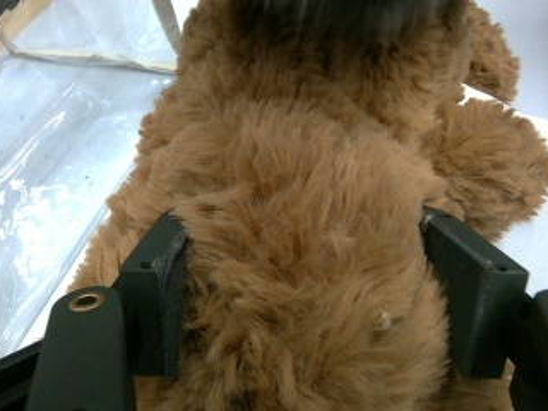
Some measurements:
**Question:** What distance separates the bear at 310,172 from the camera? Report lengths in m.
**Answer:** 0.094 metres

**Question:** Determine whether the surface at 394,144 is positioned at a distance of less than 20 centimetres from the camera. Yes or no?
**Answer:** yes

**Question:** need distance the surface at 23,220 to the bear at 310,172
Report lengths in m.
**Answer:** 0.231 metres

